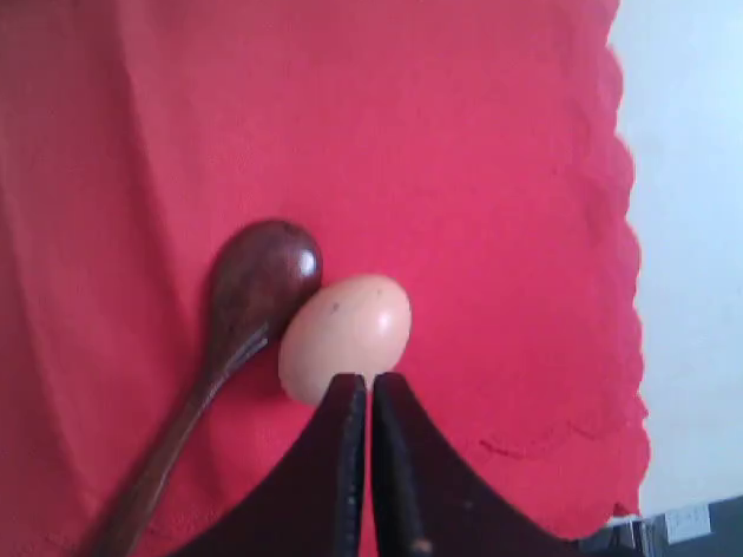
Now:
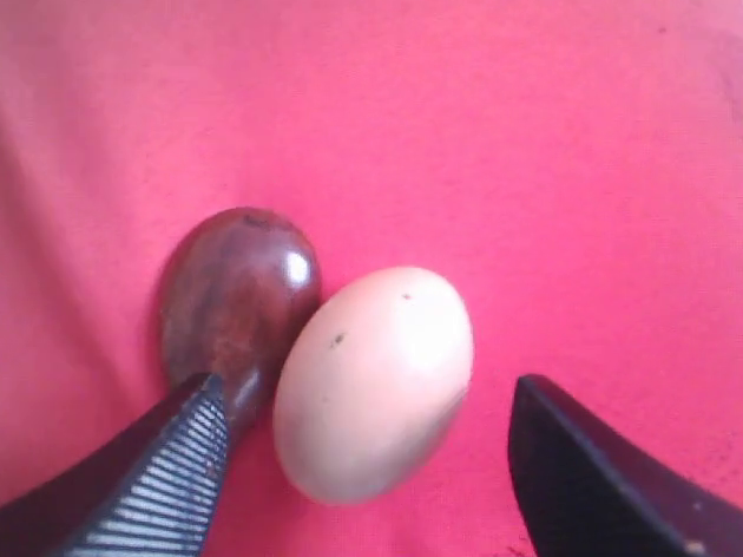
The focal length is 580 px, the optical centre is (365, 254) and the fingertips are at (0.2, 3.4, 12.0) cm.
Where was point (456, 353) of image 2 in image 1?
[400, 329]
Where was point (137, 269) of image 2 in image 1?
[206, 244]
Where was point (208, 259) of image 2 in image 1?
[255, 246]
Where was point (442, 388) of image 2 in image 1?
[389, 348]
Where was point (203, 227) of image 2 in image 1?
[254, 225]
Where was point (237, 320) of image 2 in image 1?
[267, 288]
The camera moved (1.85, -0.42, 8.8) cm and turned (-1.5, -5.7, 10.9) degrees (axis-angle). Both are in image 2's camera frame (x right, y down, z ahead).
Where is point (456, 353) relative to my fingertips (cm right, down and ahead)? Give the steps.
Same point in image 1: (400, 329)
Lens distortion: small
Corrected for the turn = (400, 329) rotated by (1.5, 5.7, -10.9) degrees = (470, 301)
Shift in y = 301 - 353 = -52 px
Pixels from centre = 301 - 254 = 47 px
Depth = (focal length * move down - pixels from centre * move ahead) / shift = (580 * (-0.42) - 47 * 8.8) / (-52) = (-243.6 - 413.6) / (-52) = -657.2 / (-52) = 12.6 cm
Right of the camera = (x - centre x) * depth / focal length = (456 - 365) * 12.6 / 580 = 2.0 cm
Down from the camera = (y - centre y) * depth / focal length = (353 - 254) * 12.6 / 580 = 2.2 cm
Offset = (right, down, depth) - fingertips = (2.0, 2.2, 12.6) - (0.2, 3.4, 12.0) = (1.8, -1.2, 0.6) cm
Is that point where the fingertips would close? maybe
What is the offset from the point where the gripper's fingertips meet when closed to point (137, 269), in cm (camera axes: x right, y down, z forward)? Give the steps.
Same point in image 1: (206, 244)
Lens distortion: small
Corrected for the turn = (206, 244) rotated by (1.5, 5.7, -10.9) degrees = (266, 253)
Shift in x = 266 - 137 = 129 px
Pixels from centre = 266 - 365 = -99 px
Depth = (focal length * move right - pixels from centre * move ahead) / shift = (580 * 1.85 - (-99) * 8.8) / 129 = (1073 - (-871.2)) / 129 = 1944.2 / 129 = 15.1 cm
Right of the camera = (x - centre x) * depth / focal length = (137 - 365) * 15.1 / 580 = -5.9 cm
Down from the camera = (y - centre y) * depth / focal length = (269 - 254) * 15.1 / 580 = 0.4 cm
Offset = (right, down, depth) - fingertips = (-5.9, 0.4, 15.1) - (0.2, 3.4, 12.0) = (-6.1, -3.0, 3.1) cm
Is that point where the fingertips would close? no
